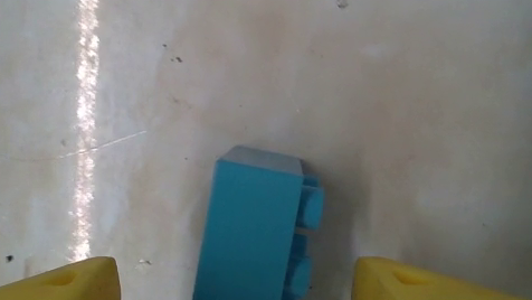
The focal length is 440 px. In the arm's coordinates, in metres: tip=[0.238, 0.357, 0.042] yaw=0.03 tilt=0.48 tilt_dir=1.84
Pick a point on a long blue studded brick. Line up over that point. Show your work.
Long blue studded brick: pixel (254, 264)
Going straight down, the gripper lands at: (237, 278)
Gap right in the picture ≈ 0.004 m
Gap up in the picture ≈ 0.003 m
Picture right, in the arm's axes = (cos(yaw), sin(yaw)) = (cos(0.03), sin(0.03)) = (1.000, 0.030)
Picture up, in the arm's axes = (-sin(yaw), cos(yaw)) = (-0.030, 1.000)
Move = gap right × picture right + gap up × picture up = 0.004 × (1.000, 0.030) + 0.003 × (-0.030, 1.000) = (0.004, 0.003) m
Goal = tip + move = (0.238, 0.357) + (0.004, 0.003) = (0.242, 0.360) m
Length of the move = √(0.004² + 0.003²) = 0.005 m
Lined up before the move (within 0.02 m)? 0.005 < 0.02, so yes
